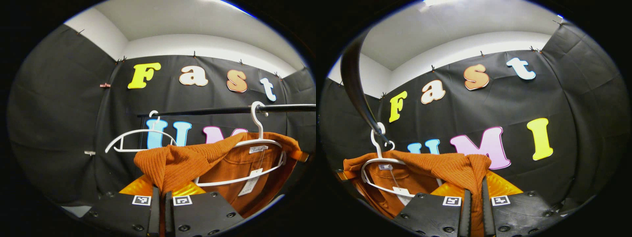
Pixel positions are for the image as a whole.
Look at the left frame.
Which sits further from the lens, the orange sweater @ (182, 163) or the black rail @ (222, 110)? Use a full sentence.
Of the two, the black rail @ (222, 110) and the orange sweater @ (182, 163), the farther is the black rail.
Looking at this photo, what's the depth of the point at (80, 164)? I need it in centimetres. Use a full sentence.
Seen from the camera, the point at (80, 164) lies at a depth of 65.9 centimetres.
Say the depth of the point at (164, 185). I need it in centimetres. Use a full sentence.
The point at (164, 185) sits 9.0 centimetres from the camera.
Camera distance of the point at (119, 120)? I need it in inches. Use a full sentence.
The range from the camera to the point at (119, 120) is 34.4 inches.
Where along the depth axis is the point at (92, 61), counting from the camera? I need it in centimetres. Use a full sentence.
From the lens, the point at (92, 61) is about 79.7 centimetres away.
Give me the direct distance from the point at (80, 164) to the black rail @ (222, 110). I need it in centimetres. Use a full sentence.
The 3D distance between the point at (80, 164) and the black rail @ (222, 110) comes to 107.5 centimetres.
